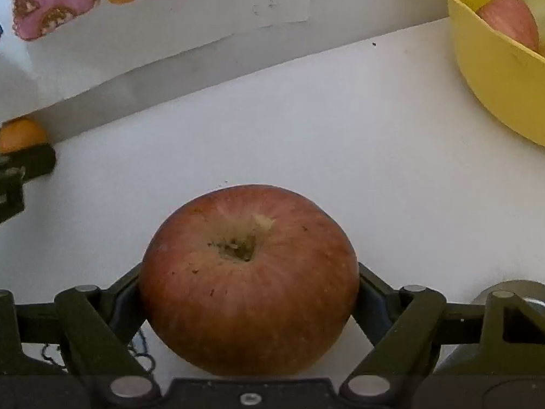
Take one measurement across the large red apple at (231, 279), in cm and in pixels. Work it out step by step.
True size: about 6.0 cm
Opposite edges: (139, 277), (359, 283)
Size in pixels = sqrt((359 - 139)^2 + (283 - 277)^2) = 220 px
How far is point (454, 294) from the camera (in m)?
0.166
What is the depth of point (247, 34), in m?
0.263
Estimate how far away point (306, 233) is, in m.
0.104
